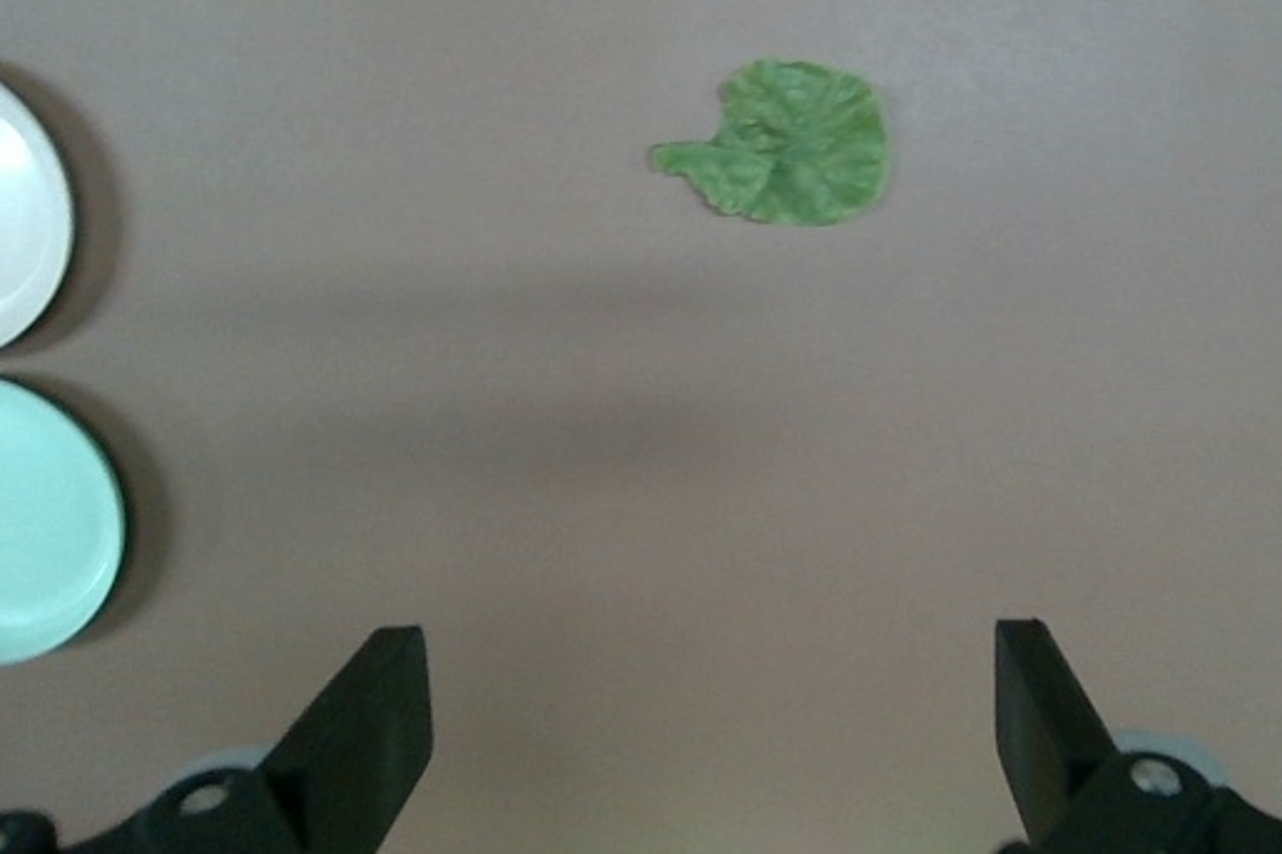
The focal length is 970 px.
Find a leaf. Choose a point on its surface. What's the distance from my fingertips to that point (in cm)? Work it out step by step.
Where the fingertips would meet: pixel (714, 636), depth ~ 16.4 cm
Leaf: pixel (797, 155), depth ~ 60.7 cm
Ahead = object depth - fingertip depth = 60.7 - 16.4 = 44.3 cm
Right of the fingertips ~ 2.3 cm
Down from the fingertips ~ -14.1 cm
Total distance = sqrt(ahead**2 + right**2 + down**2) = sqrt(44.3**2 + 2.3**2 + (-14.1)**2) = 46.5 cm
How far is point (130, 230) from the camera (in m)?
0.621
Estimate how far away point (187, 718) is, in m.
0.670
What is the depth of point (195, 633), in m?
0.661
